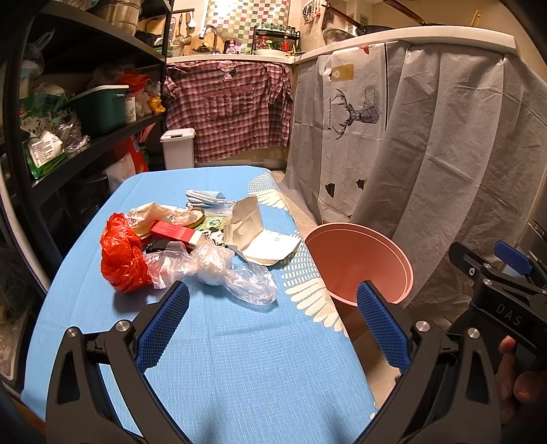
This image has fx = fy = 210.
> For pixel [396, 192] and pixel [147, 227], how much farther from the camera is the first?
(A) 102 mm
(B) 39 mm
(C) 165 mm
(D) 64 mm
C
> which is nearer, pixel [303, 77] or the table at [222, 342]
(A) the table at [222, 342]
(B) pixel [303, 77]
A
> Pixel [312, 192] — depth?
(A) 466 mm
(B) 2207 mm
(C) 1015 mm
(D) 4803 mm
C
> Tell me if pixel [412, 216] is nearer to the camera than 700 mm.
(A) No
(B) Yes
B
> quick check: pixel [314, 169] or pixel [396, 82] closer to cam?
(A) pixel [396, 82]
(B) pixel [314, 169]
A
